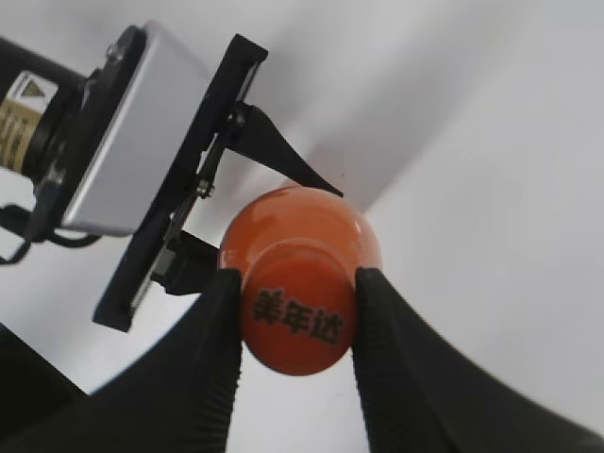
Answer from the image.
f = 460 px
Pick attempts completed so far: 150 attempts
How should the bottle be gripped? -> Grip it firmly but gently and keep it upright so it doesn't tip or get squashed.
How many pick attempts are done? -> 150 pick attempts have been completed so far.
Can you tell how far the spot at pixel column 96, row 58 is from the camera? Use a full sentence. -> The distance from the camera to the spot at pixel column 96, row 58 is 13.5 inches.
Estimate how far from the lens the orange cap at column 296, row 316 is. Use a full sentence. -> From the viewpoint of this photo, the orange cap at column 296, row 316 is 4.3 inches away.
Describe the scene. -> An orange bottle with Chinese lettering on its cap is seen from above, over a pale, plain surface. Black gripper fingers reach in from the bottom edge on either side of the cap. Another robot gripper with a grey body and black jaws is at the upper left, close to the bottle.
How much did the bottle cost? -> I can't tell the bottle's price from the photo.
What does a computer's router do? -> Passes data between networks.
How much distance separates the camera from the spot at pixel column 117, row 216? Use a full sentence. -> The picture puts the spot at pixel column 117, row 216 at a depth of 5.9 inches.
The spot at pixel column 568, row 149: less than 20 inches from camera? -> yep
